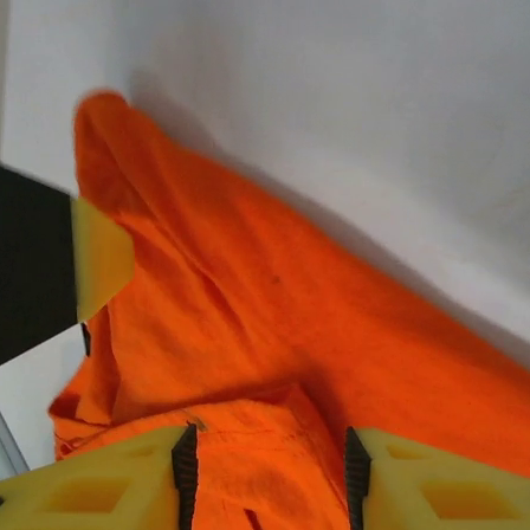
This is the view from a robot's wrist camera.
If the jaws kept going straight ahead, would they pass within 4 cm of the orange cloth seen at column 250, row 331?
=> yes
Would a 10 cm advance of the TCP along its approach vector fall short of the orange cloth?
=> no
